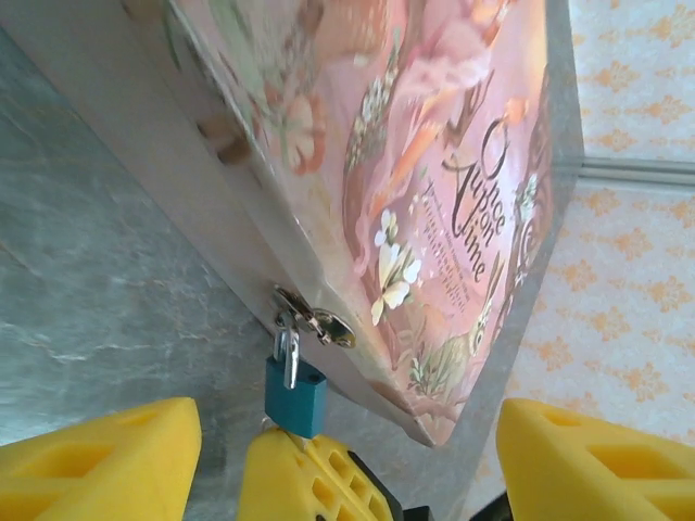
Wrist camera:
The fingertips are 10.9 cm off the work surface.
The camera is 15.8 cm above the work surface.
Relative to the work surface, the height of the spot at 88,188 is 0.0 cm.
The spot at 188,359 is 0.0 cm above the work surface.
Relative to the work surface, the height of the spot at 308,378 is 6.5 cm.
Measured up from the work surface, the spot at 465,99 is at 8.5 cm.
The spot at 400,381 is 8.5 cm above the work surface.
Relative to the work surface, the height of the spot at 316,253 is 8.5 cm.
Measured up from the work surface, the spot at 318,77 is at 8.5 cm.
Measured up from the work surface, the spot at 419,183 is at 8.5 cm.
